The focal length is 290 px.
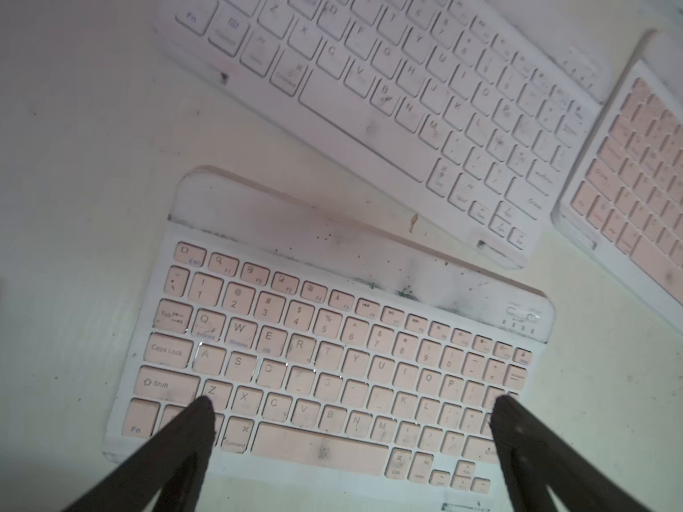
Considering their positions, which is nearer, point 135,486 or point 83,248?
point 135,486

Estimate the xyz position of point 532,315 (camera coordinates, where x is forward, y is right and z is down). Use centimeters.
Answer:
(19.4, 13.3, 3.9)

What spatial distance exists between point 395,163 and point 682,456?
0.339 m

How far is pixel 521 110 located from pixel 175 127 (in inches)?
8.10

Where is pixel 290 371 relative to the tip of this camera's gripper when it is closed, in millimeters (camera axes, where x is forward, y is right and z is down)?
(73, -33, 14)

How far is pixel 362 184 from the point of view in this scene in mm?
167

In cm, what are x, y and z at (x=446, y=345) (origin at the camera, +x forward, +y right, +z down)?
(18.6, 6.9, 5.5)

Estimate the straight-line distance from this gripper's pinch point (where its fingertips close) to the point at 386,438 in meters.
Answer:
0.108

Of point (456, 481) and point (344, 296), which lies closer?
point (344, 296)

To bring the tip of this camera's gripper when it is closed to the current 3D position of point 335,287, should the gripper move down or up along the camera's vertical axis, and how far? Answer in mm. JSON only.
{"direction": "up", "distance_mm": 32}

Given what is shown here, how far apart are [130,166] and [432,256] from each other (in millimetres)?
171

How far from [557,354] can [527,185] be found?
0.116 meters

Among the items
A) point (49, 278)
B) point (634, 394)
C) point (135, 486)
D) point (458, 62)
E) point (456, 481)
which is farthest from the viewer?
point (634, 394)

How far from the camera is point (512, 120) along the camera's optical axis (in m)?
0.179

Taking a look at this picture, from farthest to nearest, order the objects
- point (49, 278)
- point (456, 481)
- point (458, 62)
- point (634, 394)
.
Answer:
1. point (634, 394)
2. point (456, 481)
3. point (458, 62)
4. point (49, 278)

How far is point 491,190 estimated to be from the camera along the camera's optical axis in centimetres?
18.2

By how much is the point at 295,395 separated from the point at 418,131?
0.540 ft

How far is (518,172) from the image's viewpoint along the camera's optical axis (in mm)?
182

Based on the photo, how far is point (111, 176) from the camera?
0.476ft

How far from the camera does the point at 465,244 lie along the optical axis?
7.12 inches

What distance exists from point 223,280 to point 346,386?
9.3 centimetres

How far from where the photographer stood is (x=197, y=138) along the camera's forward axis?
15.0cm

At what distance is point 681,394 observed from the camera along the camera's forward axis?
228 millimetres

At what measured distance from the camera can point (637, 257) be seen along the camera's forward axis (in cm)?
20.7

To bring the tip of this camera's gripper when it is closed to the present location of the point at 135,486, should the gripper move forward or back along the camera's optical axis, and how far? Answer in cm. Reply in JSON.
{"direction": "back", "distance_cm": 3.2}

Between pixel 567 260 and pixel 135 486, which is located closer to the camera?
pixel 135 486

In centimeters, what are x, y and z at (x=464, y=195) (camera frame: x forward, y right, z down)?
(17.7, 7.8, -3.6)
